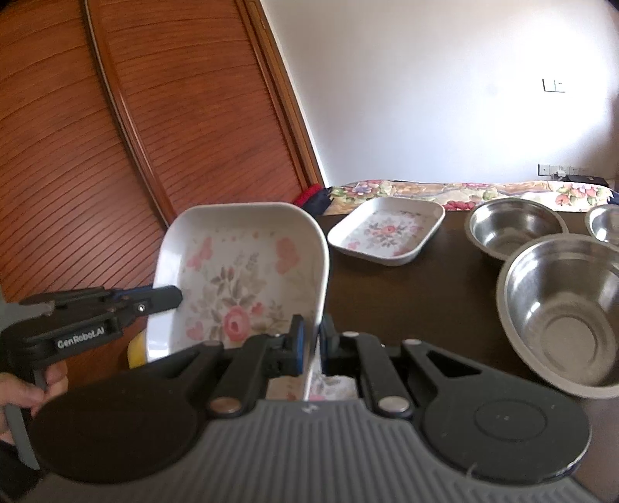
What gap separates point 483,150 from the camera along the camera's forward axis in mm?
1541

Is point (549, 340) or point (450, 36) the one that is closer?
point (549, 340)

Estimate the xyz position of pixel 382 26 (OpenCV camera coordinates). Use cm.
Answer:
(45.5, -146.6, 137.0)

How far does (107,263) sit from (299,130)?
3.204ft

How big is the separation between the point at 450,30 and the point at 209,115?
4.962ft

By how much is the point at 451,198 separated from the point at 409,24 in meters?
1.226

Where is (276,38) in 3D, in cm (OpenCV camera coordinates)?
(-28.0, -168.2, 175.4)

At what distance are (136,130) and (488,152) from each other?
6.220 feet

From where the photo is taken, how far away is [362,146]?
6.600ft

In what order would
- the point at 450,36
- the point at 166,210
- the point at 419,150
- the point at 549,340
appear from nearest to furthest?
the point at 549,340 < the point at 166,210 < the point at 450,36 < the point at 419,150

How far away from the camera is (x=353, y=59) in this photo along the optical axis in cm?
162.2

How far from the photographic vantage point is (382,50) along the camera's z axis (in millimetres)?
1483

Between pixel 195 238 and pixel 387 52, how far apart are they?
1919 millimetres

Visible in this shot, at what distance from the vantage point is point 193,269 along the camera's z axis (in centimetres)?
18.7

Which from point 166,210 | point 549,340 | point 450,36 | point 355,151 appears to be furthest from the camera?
point 355,151

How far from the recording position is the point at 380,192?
1270mm

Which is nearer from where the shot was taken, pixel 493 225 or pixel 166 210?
pixel 493 225

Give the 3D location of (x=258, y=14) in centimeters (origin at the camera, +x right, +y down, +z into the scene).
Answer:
(-39.3, -176.4, 152.9)

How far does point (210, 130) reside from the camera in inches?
33.66

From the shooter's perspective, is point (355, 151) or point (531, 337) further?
point (355, 151)

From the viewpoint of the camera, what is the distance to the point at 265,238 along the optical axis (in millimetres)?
170

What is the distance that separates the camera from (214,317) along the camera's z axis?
16.8cm

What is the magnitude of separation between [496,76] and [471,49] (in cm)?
22.2
